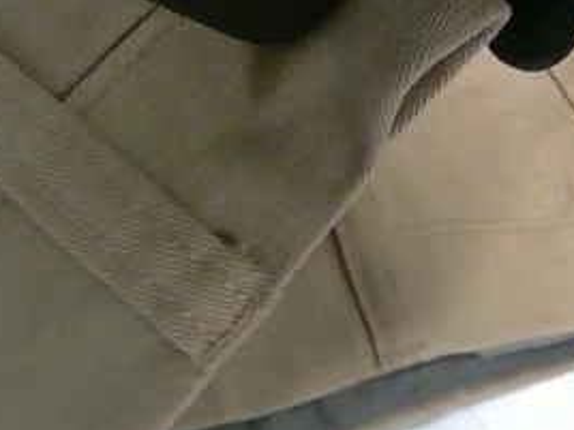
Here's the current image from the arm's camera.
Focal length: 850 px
the spot at (403, 375) distance from lens - 23.7 cm.
the spot at (425, 388) depth from viewpoint - 23.7 cm.
depth of the spot at (395, 401) - 23.0 cm.
camera range to the spot at (418, 409) - 23.3 cm.
the spot at (395, 401) ↔ the spot at (418, 409) distance - 0.8 cm.
distance from the spot at (403, 375) to the spot at (425, 388) - 0.7 cm.
